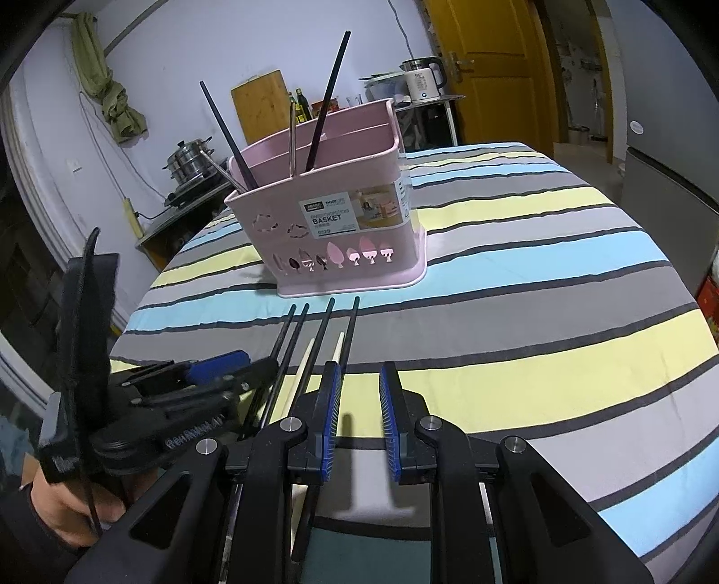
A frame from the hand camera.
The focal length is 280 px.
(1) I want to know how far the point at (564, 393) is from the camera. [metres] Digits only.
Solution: 0.119
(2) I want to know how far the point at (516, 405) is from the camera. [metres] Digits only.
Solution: 0.127
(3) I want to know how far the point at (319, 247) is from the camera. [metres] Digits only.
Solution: 0.217
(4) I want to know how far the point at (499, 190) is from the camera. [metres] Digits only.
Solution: 0.281
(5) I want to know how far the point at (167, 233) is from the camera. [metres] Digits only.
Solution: 1.251
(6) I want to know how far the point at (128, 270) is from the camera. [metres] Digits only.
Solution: 1.001
